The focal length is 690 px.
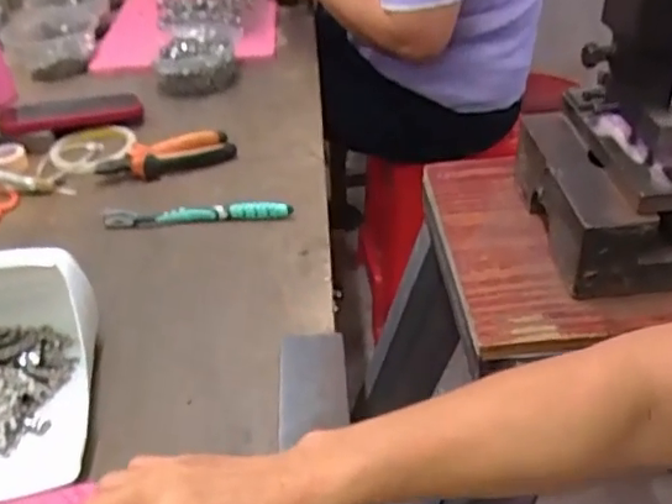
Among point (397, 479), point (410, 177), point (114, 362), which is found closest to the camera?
point (397, 479)

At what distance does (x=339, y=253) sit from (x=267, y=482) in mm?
1387

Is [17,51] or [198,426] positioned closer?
[198,426]

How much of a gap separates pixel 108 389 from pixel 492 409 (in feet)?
0.933

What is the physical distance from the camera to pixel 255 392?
506 millimetres

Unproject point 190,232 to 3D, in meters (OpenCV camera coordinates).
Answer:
(-0.142, -0.019, 0.673)

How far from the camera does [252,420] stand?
483mm

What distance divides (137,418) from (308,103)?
19.59 inches

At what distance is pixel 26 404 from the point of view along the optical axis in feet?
1.595

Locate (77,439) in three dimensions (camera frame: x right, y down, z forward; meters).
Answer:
(-0.174, 0.126, 0.464)

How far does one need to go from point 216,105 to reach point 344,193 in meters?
0.948

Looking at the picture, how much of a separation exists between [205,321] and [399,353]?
1.238 feet

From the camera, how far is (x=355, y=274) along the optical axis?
68.18 inches

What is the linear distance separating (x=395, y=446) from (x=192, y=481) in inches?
4.37

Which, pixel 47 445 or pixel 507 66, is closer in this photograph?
pixel 47 445

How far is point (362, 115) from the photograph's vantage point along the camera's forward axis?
109.6 cm

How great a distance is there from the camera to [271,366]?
522 millimetres

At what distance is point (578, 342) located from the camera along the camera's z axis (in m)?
0.578

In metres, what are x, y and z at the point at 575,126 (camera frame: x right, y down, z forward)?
(0.233, -0.122, 0.672)

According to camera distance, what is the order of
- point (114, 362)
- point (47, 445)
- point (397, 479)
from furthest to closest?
1. point (114, 362)
2. point (47, 445)
3. point (397, 479)

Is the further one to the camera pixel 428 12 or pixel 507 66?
pixel 507 66

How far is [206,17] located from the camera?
3.585ft

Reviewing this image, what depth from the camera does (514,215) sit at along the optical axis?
0.724 m
